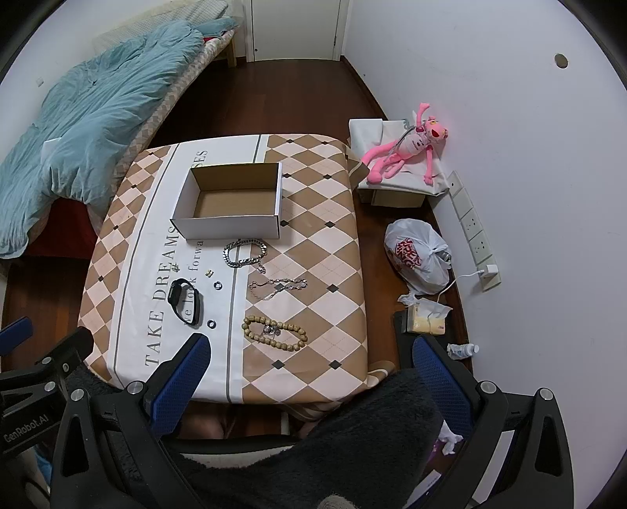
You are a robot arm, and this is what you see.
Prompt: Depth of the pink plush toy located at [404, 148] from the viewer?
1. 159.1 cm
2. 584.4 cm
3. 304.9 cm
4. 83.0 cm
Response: 4

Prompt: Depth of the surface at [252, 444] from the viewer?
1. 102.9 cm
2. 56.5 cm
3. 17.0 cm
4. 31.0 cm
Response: 4

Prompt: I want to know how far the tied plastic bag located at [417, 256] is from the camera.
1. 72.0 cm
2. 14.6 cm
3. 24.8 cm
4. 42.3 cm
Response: 1

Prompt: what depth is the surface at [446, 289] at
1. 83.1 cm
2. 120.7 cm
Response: 1

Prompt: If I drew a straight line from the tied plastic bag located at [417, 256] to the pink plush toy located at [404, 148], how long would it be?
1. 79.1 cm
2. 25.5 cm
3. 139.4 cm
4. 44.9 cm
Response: 4

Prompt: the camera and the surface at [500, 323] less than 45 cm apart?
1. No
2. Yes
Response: 1

